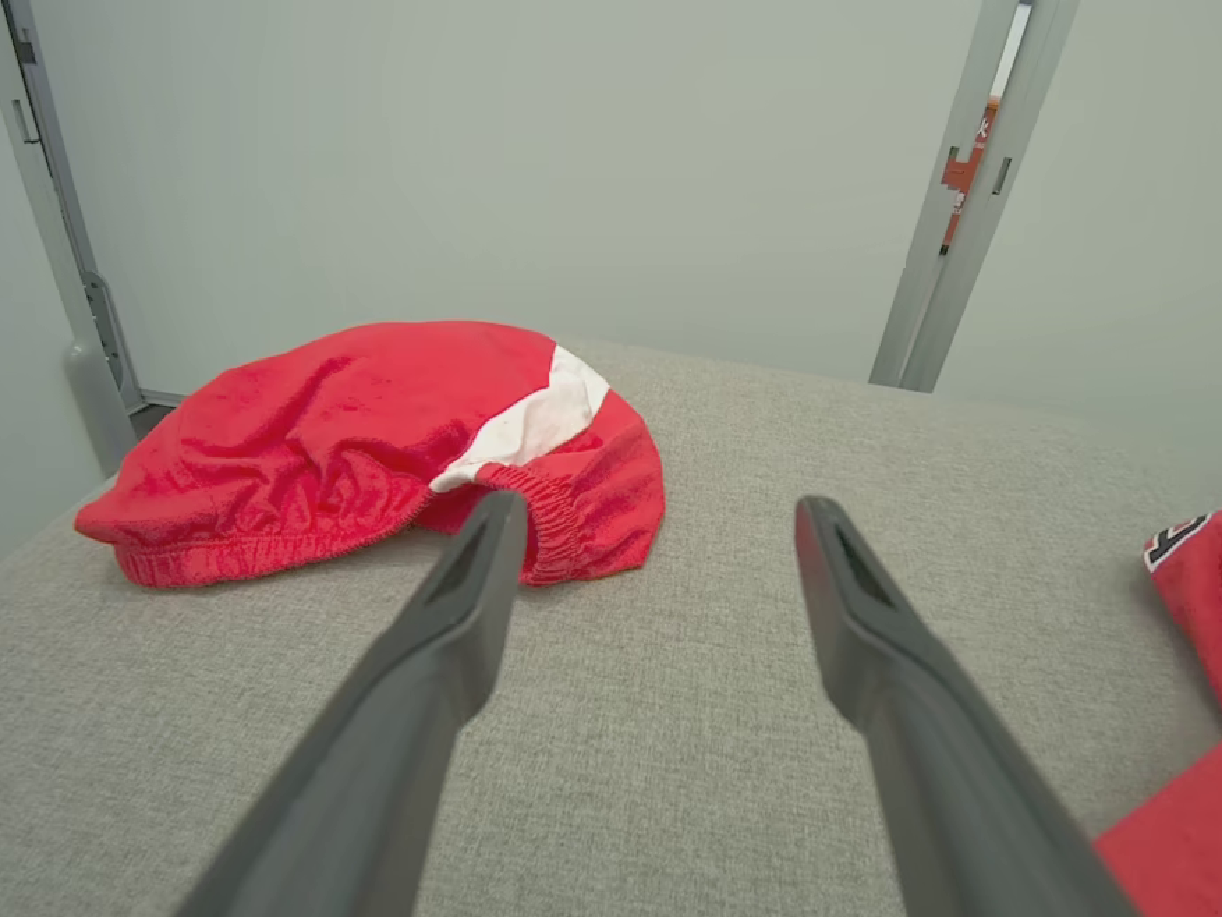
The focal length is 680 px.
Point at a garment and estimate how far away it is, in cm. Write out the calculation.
Position in the image: (343, 443)
Endpoints: (129, 454), (656, 452)
Span in pixels = √((656 - 129)² + (454 - 452)²) = 527 px
True span ≈ 21.7 cm
Distance = focal length · true span / span in pixels = 680 · 21.7 / 527 = 28.0 cm
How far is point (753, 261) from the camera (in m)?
0.722
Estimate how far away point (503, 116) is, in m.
0.677
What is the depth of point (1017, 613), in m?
0.274
